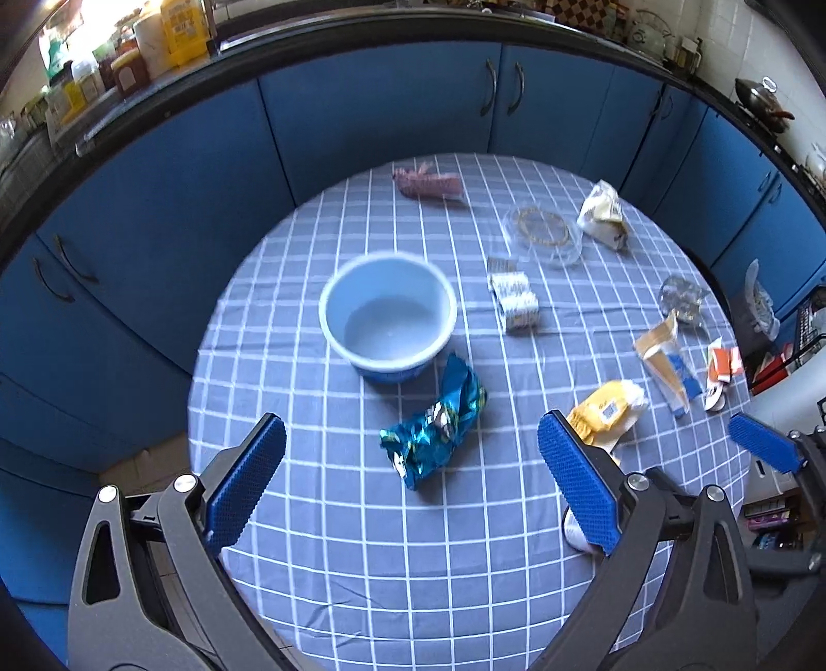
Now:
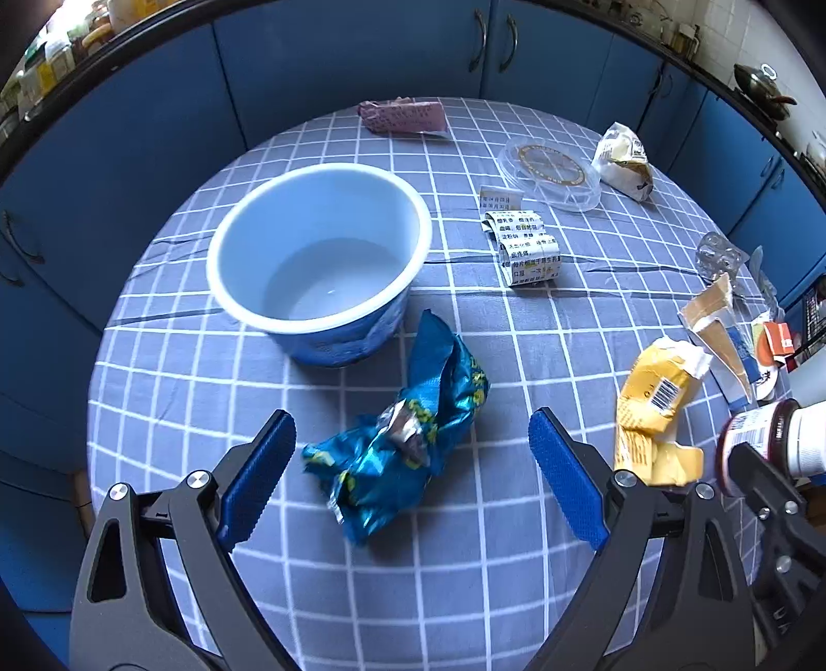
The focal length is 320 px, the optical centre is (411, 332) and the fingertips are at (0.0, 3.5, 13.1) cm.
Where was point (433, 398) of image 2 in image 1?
[456, 402]
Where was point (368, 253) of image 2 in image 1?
[413, 310]
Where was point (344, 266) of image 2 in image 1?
[398, 318]
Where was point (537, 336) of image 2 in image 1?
[521, 365]
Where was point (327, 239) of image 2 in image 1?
[385, 299]
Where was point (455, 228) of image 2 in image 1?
[469, 286]
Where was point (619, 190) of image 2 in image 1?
[599, 241]
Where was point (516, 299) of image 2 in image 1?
[508, 338]
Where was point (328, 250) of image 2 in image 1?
[385, 307]
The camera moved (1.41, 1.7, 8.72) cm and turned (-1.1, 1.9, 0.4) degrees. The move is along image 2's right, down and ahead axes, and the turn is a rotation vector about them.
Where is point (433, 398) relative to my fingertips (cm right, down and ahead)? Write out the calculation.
Match in image 1: (456, 402)
Lens distortion: small
With the camera's turn undone = (456, 402) rotated by (1.1, -1.9, -0.4) degrees = (446, 395)
Shift in x = 446 - 433 = 13 px
Pixels from centre = 446 - 411 = 35 px
Depth = (focal length * move right - pixels from centre * move ahead) / shift = (320 * 1.41 - 35 * 8.72) / 13 = (451.2 - 305.2) / 13 = 146 / 13 = 11.2 cm
Right of the camera = (x - centre x) * depth / focal length = (433 - 411) * 11.2 / 320 = 0.8 cm
Down from the camera = (y - centre y) * depth / focal length = (398 - 332) * 11.2 / 320 = 2.3 cm
Offset = (right, down, depth) - fingertips = (0.8, 2.3, 11.2) - (0.0, 3.5, 13.1) = (0.8, -1.2, -1.9) cm
Between the fingers? maybe
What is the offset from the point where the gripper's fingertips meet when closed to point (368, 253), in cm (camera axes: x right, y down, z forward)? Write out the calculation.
Match in image 1: (413, 310)
Lens distortion: small
With the camera's turn undone = (413, 310) rotated by (1.1, -1.9, -0.4) degrees = (402, 304)
Shift in y = 304 - 253 = 51 px
Pixels from centre = 304 - 332 = -28 px
Depth = (focal length * move down - pixels from centre * move ahead) / shift = (320 * 1.7 - (-28) * 8.72) / 51 = (544 - (-244.16)) / 51 = 788.16 / 51 = 15.5 cm
Right of the camera = (x - centre x) * depth / focal length = (368 - 411) * 15.5 / 320 = -2.1 cm
Down from the camera = (y - centre y) * depth / focal length = (253 - 332) * 15.5 / 320 = -3.8 cm
Offset = (right, down, depth) - fingertips = (-2.1, -3.8, 15.5) - (0.0, 3.5, 13.1) = (-2.1, -7.3, 2.4) cm
Between the fingers? no
